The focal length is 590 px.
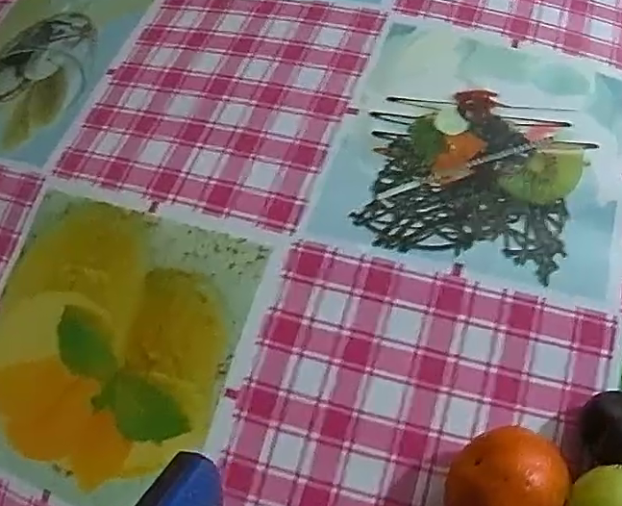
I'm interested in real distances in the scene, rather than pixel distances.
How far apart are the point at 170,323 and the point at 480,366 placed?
11.0 cm

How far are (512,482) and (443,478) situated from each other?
1.40 inches

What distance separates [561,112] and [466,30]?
6.0cm

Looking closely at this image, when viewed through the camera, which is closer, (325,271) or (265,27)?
(325,271)

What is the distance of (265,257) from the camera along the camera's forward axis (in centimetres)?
21.5

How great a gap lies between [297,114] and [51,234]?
4.53 inches

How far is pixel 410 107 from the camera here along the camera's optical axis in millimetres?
237

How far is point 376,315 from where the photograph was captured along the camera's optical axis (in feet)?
0.655

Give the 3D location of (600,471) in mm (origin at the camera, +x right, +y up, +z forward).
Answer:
(79, -62, 142)

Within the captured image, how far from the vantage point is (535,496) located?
0.455 feet

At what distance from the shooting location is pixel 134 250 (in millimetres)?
224

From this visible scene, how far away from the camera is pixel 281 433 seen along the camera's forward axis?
18.7cm

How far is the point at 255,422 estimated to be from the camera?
18.9cm

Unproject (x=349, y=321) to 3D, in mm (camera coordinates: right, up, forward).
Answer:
(13, -23, 200)

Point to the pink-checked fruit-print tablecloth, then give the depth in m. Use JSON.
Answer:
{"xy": [357, 355], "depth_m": 0.195}

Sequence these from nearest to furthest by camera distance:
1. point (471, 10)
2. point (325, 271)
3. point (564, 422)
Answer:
point (564, 422), point (325, 271), point (471, 10)

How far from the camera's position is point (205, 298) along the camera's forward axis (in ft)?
0.694

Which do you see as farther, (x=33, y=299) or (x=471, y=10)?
(x=471, y=10)
